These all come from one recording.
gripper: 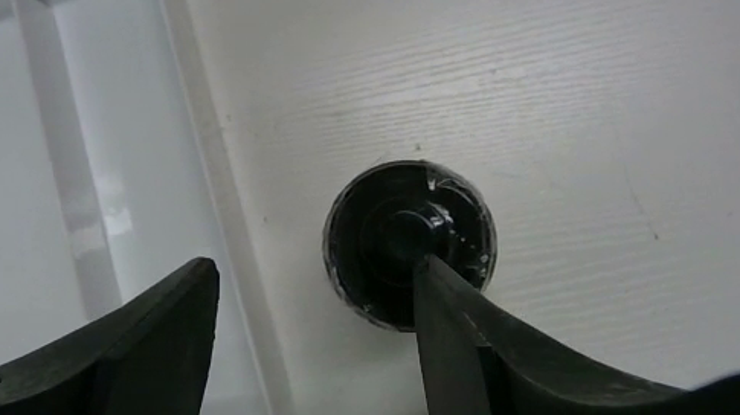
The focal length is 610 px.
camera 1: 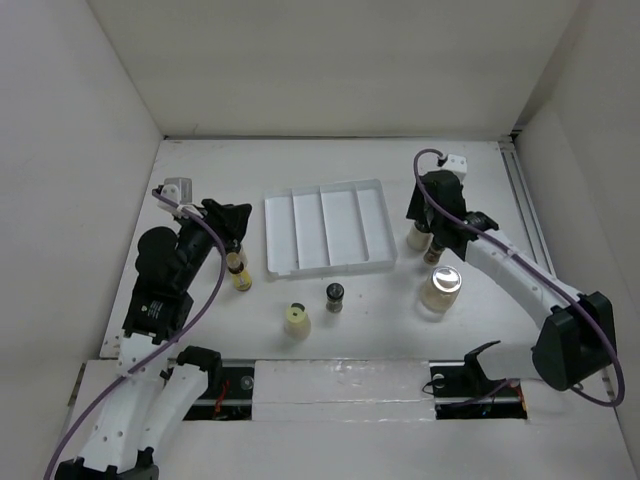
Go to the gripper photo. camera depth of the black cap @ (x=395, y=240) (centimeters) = 19.3
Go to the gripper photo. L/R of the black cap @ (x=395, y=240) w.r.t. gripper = right
